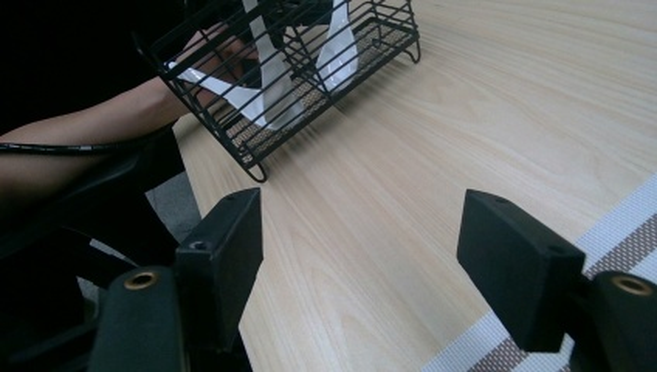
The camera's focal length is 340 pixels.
3D distance between the point at (178, 70) and the point at (549, 253)	23.3 centimeters
depth of the point at (549, 253)	6.6 centimeters
spatial distance the point at (92, 230) to the point at (569, 44)	56.7 centimeters
viewer distance to the point at (569, 44)	26.7 centimeters
est. distance the point at (315, 191) to the point at (341, 231)	5.1 centimeters
the point at (92, 230) or the point at (315, 191) farther away	the point at (92, 230)
camera-to-point at (310, 287) distance	23.4 centimeters
